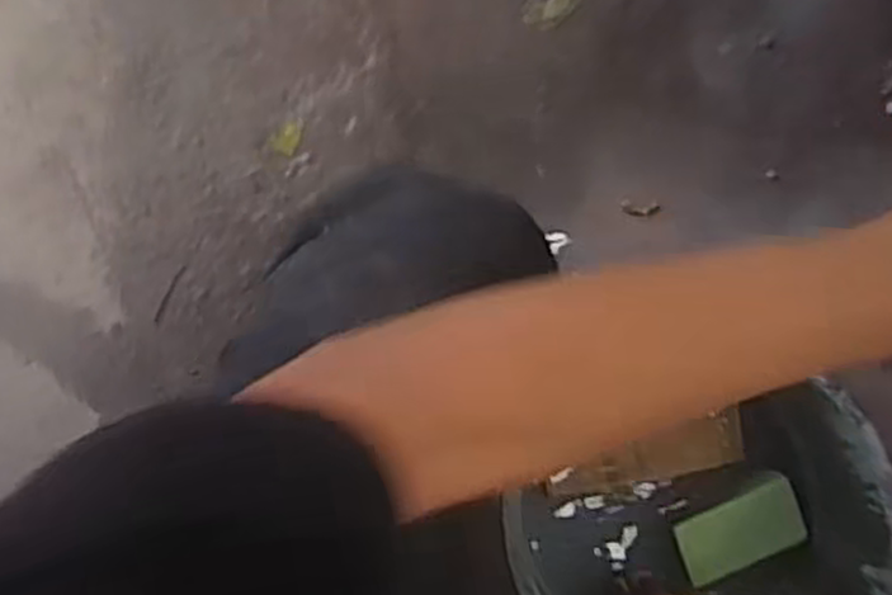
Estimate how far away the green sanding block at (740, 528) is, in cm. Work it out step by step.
Edges: (678, 553), (797, 499)
True span ≈ 9.9 cm
Span in pixels = √((797 − 678)² + (553 − 499)²) = 131 px
Focal length ≈ 970 px
Depth = focal length × true span / span in pixels = 970 × 9.9 / 131 = 73.3 cm
